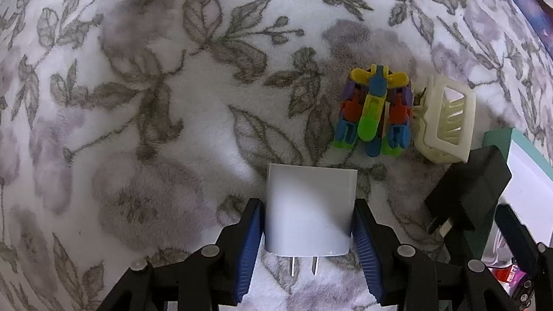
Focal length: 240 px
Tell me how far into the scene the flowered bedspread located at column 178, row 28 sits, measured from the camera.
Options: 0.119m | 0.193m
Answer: 0.119m
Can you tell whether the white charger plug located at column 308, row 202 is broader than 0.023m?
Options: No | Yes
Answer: Yes
